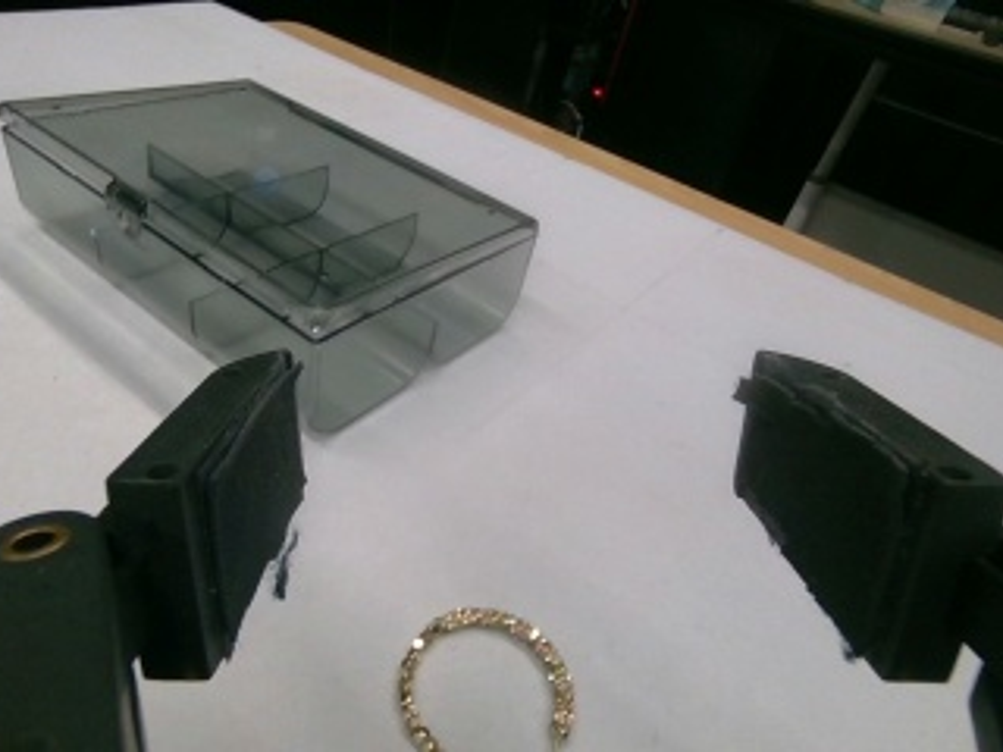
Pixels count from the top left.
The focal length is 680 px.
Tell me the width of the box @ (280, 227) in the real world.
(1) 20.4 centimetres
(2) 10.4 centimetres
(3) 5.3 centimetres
(1) 20.4 centimetres

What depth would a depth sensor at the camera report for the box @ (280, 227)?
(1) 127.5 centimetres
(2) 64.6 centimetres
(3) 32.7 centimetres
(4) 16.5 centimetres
(3) 32.7 centimetres

